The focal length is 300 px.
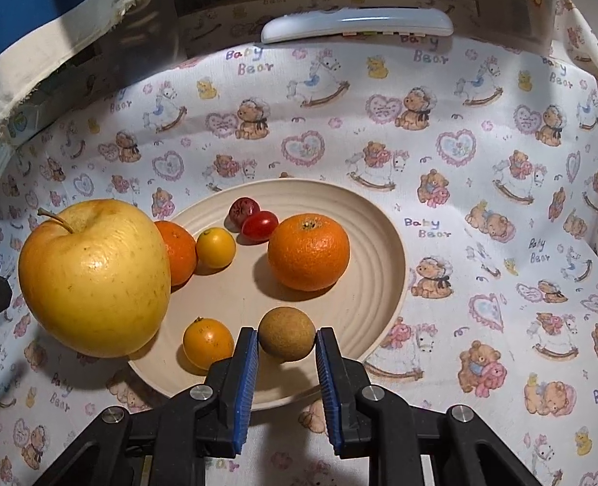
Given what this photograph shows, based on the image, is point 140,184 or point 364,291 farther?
point 140,184

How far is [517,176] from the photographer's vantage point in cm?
19.9

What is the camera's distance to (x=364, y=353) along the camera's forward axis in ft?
0.409

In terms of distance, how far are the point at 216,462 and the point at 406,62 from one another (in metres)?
0.278

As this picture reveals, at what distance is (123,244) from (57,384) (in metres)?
0.153

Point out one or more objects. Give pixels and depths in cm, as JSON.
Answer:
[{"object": "plate", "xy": [383, 282], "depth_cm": 17.7}, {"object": "brown fruit", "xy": [285, 333], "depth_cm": 11.1}]

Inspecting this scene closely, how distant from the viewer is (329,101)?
0.685ft

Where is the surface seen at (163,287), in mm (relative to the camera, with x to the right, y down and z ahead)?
(-68, 22, 136)

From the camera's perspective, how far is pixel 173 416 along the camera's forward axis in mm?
60

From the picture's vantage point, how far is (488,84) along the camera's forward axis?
0.176 metres

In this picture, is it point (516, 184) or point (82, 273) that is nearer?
point (82, 273)

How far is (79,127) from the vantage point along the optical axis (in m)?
0.229

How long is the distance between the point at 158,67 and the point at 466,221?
1.017 ft

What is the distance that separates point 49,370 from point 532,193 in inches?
16.98

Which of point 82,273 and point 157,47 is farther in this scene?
point 157,47

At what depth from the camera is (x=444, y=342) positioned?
14.8cm

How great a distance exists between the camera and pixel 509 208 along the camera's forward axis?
21.0 centimetres

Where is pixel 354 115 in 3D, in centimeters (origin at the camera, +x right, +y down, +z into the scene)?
(4.4, -10.0, 21.5)
